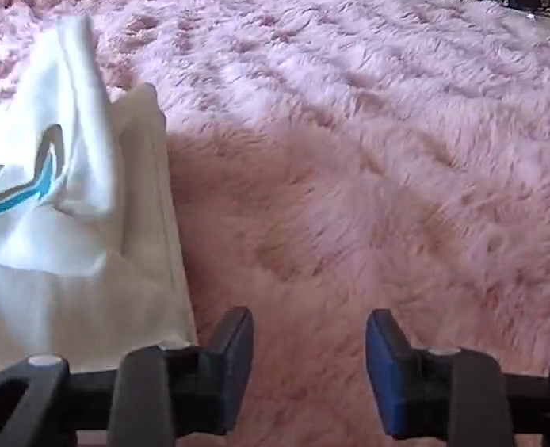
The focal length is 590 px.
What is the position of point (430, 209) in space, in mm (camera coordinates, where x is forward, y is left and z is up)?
(298, -80, 7)

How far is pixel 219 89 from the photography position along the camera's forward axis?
0.499m

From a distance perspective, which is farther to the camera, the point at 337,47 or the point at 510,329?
the point at 337,47

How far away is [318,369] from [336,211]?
0.379 feet

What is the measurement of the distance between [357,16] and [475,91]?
0.355 meters

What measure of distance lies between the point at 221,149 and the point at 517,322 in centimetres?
23.5

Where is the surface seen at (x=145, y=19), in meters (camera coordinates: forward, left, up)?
(0.876, 0.206, 0.316)

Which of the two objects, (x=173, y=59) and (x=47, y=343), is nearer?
(x=47, y=343)

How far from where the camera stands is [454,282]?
241 mm

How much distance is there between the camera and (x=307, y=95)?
1.525 feet

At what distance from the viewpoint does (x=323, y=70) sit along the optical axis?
0.520m

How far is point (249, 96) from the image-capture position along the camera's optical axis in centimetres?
47.8

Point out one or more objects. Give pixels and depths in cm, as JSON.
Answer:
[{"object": "whole bed", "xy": [480, 203], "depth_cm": 29.3}]

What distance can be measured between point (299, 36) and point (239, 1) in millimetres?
408

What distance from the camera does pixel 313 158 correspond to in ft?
1.183

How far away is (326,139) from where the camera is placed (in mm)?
379

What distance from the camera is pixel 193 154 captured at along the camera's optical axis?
0.386 metres

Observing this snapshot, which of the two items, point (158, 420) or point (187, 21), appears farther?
point (187, 21)
